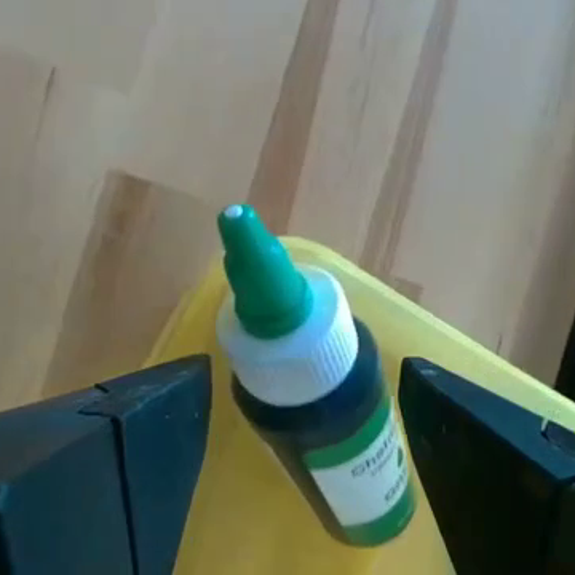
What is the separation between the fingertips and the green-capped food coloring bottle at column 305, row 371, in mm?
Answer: 14 millimeters
